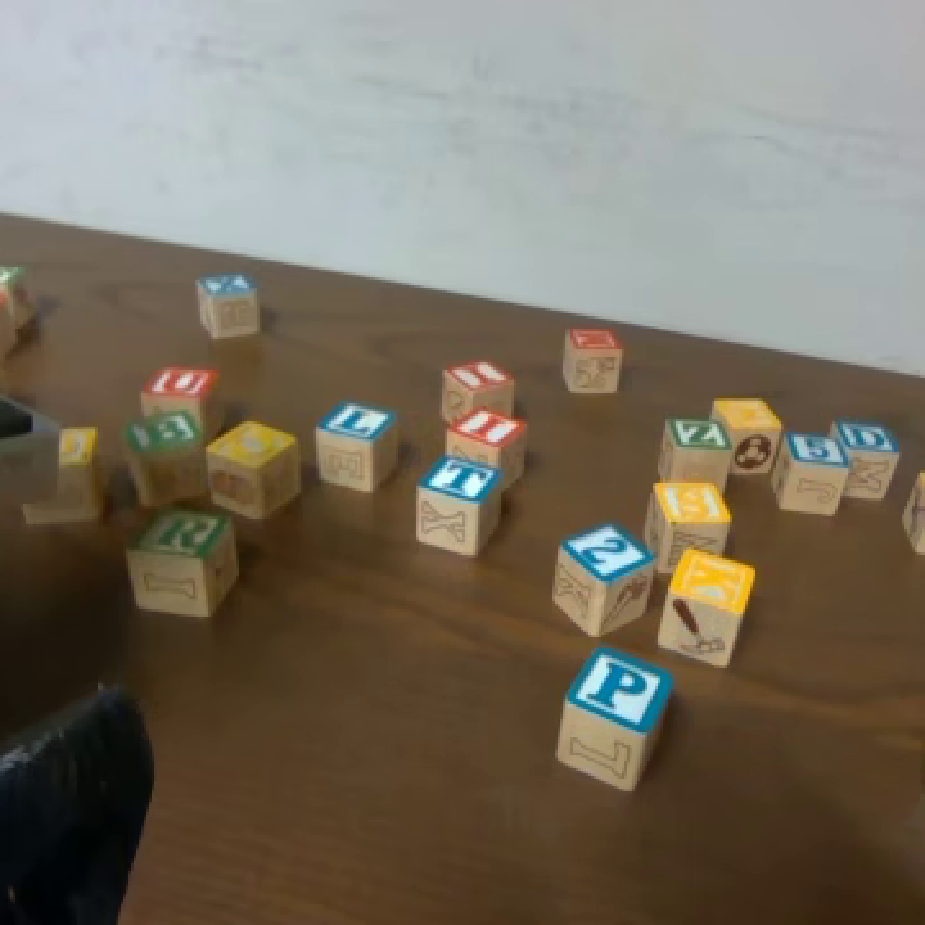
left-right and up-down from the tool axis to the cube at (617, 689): 1.7 cm to the right and 11.4 cm down
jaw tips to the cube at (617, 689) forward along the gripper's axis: 15.0 cm
